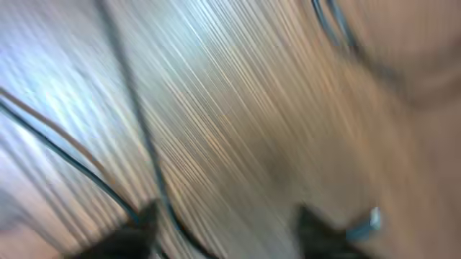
- Where's the small silvery plug at <364, 226> relative to you, gripper frame, all three ways? A rough figure will do. Say it as you would aloud.
- Right: eleven centimetres; down: eight centimetres; forward: six centimetres.
